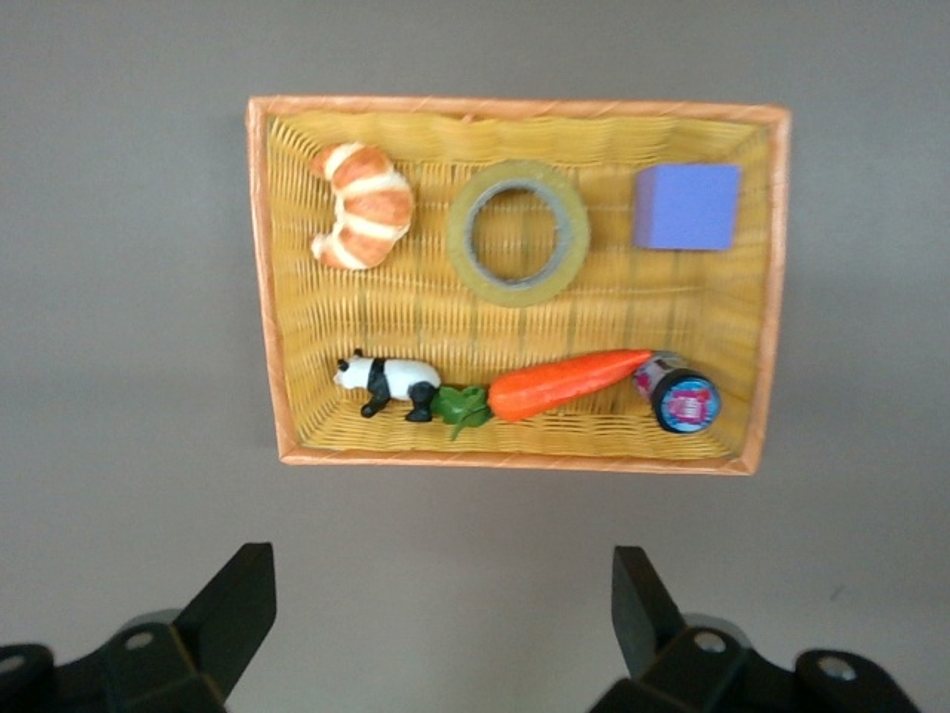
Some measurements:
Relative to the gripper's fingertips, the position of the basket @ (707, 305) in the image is higher.
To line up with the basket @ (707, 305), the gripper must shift right.
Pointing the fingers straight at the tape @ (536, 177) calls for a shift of 0.05 m to the right and 0.18 m up.
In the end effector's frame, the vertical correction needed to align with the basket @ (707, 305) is 0.08 m up.
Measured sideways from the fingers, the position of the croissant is 0.07 m to the left.
